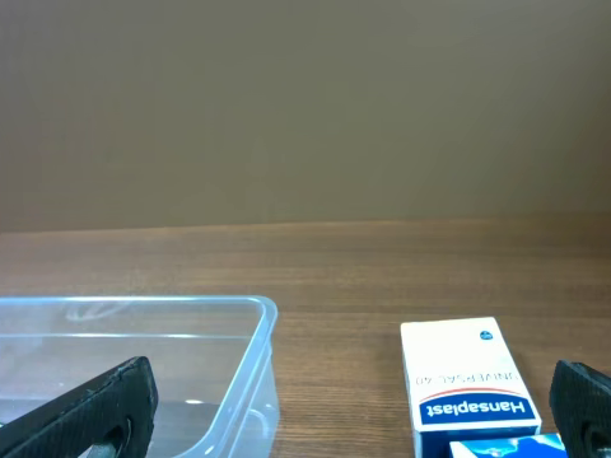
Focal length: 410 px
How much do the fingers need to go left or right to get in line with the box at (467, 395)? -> Right: 7.0 cm
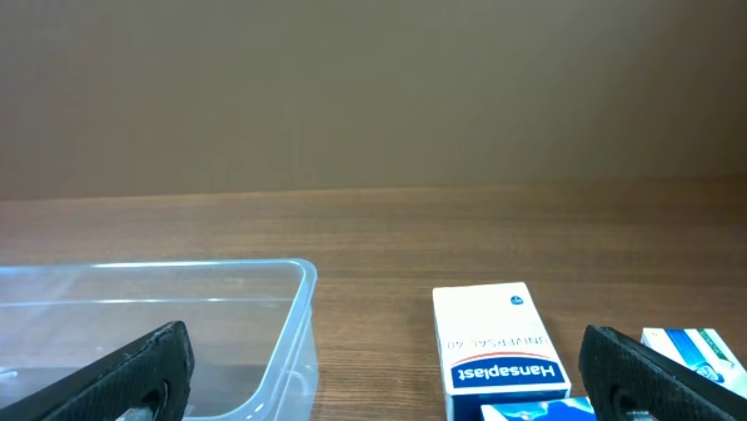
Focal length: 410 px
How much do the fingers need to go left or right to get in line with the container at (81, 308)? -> Left: 25.1 cm
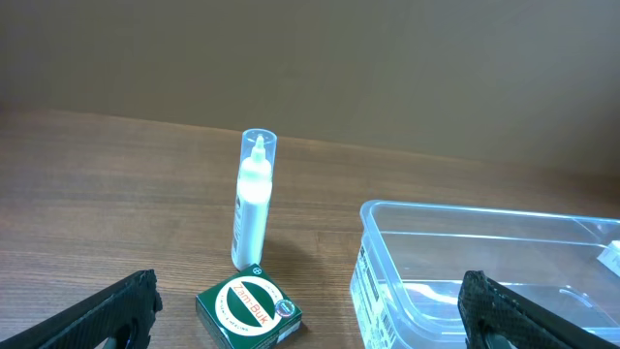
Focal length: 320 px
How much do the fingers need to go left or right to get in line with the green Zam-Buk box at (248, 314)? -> Left: 4.9 cm
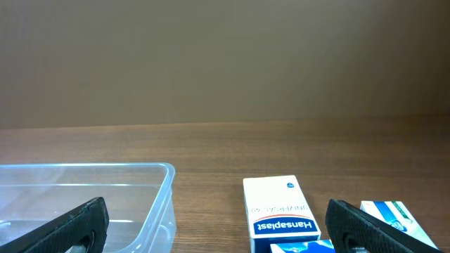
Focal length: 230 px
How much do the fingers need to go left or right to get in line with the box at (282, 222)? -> Right: 7.1 cm
